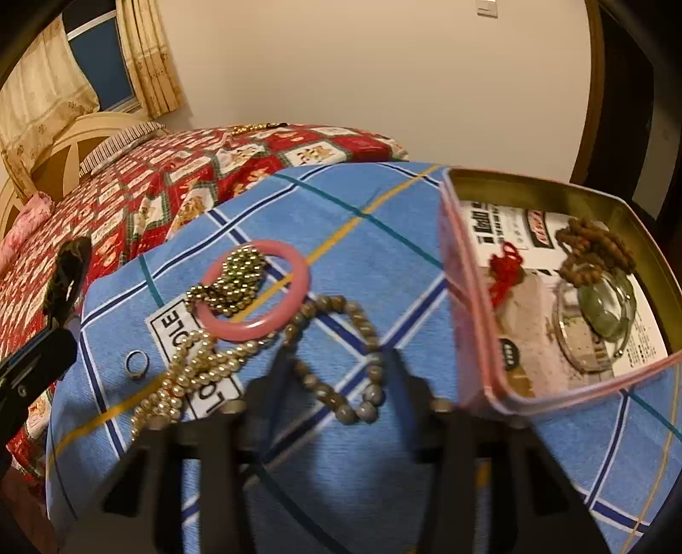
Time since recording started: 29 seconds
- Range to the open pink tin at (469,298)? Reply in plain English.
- Seen from the camera, the open pink tin at (469,298) lies at a depth of 10.0 centimetres.
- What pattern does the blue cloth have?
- The blue cloth has a pattern of crossing stripes in dark blue, white, yellow and green.
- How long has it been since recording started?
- It has been 29 seconds since recording started.
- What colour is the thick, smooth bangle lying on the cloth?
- The thick bangle is pink.
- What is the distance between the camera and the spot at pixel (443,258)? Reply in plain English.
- The distance from the camera to the spot at pixel (443,258) is 15.8 centimetres.
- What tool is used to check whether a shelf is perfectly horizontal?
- A spirit level
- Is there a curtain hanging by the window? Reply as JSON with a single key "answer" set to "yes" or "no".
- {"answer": "yes"}
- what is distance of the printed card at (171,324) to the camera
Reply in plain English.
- Measured from the camera, the printed card at (171,324) is 15.4 centimetres away.
